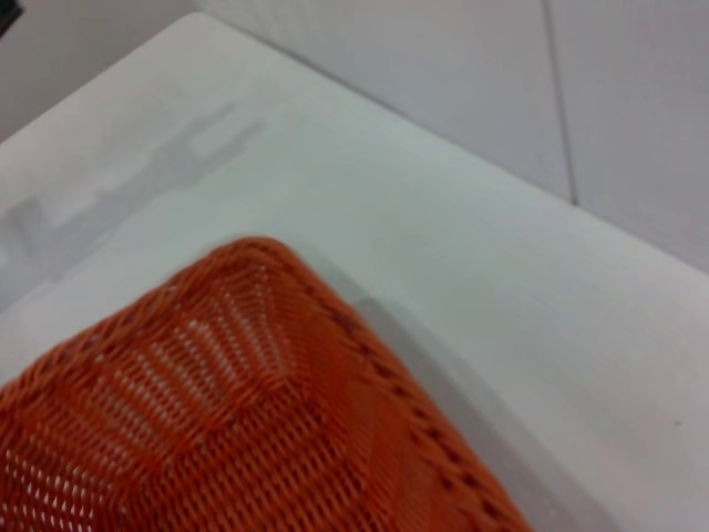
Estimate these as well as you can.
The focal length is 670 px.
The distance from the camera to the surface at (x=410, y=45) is four hundred fifty-three millimetres.
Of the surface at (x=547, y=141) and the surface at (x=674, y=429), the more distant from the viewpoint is the surface at (x=547, y=141).
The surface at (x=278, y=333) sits four hundred eleven millimetres from the camera.
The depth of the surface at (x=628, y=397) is three hundred forty-six millimetres.
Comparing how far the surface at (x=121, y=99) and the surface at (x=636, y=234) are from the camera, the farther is the surface at (x=121, y=99).
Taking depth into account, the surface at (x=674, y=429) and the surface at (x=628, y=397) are twenty-six millimetres apart.
